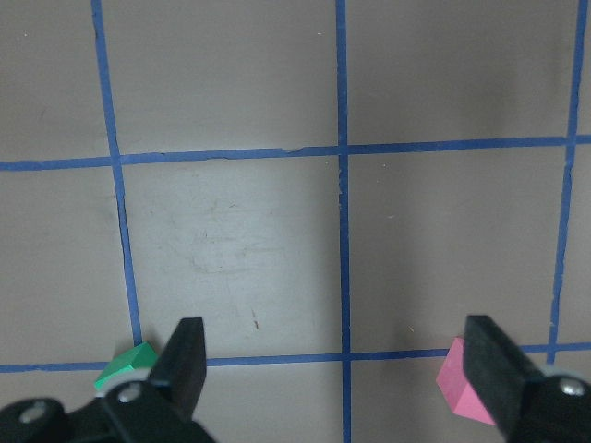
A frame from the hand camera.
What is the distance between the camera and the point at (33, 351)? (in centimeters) 49.3
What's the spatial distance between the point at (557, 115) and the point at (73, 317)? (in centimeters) 56.4
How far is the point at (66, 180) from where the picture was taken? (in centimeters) 45.3
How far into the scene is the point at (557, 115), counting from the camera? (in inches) 17.4
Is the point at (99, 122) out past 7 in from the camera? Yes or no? yes
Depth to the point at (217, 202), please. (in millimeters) 459
